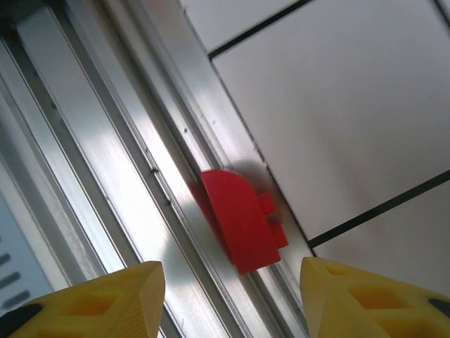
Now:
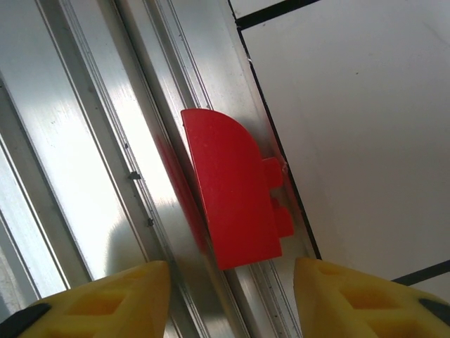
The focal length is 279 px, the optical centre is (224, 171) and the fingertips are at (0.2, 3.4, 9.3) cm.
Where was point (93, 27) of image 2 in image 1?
[119, 79]
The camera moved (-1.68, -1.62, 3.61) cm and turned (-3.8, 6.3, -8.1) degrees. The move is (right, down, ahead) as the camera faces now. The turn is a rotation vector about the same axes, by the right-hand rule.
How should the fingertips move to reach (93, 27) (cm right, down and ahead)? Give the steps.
In image 1: (119, 79)
Lens distortion: small
Without the rotation = (119, 79) rotated by (3.8, -6.3, 8.1) degrees = (96, 36)
Shift in y = 36 − 27 = 9 px, too small to triangulate
Depth ≈ 8.7 cm
Right of the camera = (x − centre x) × depth / focal length = (93 − 224) × 8.7 / 279 = -4.1 cm
Down from the camera = (y − centre y) × depth / focal length = (27 − 171) × 8.7 / 279 = -4.5 cm
Offset = (right, down, depth) − fingertips = (-4.1, -4.5, 8.7) − (0.2, 3.4, 9.3) = (-4.3, -7.9, -0.6) cm
Between the fingers? no
